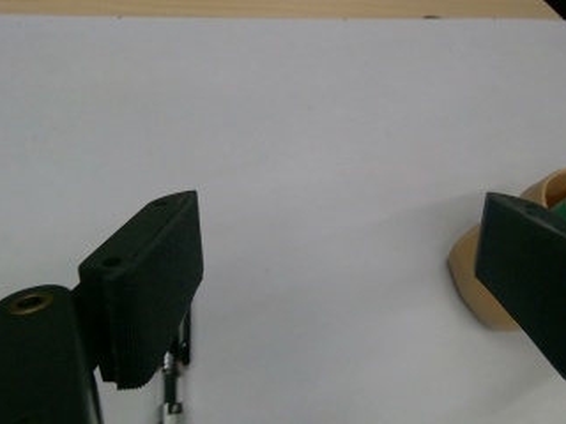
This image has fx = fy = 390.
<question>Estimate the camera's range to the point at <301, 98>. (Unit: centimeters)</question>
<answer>29.8 cm.</answer>
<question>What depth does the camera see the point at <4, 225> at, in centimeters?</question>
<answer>20.5 cm.</answer>
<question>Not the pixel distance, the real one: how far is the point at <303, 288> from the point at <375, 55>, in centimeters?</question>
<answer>23.9 cm.</answer>
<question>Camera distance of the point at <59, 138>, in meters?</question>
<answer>0.238 m.</answer>
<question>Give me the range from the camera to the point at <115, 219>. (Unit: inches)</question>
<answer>8.6 in.</answer>
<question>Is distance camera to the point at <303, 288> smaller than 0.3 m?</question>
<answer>Yes.</answer>
